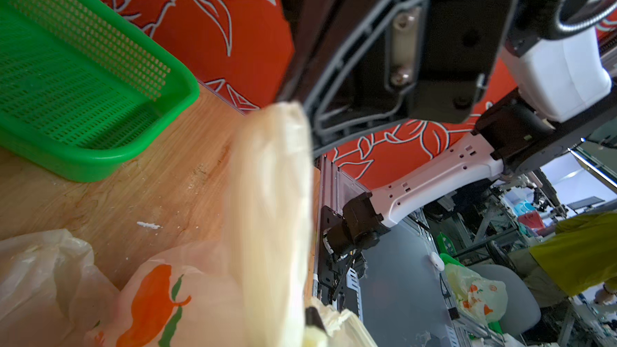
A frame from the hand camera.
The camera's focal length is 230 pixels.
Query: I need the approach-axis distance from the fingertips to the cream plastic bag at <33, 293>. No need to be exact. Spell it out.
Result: four inches
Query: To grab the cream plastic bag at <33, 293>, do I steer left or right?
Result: left
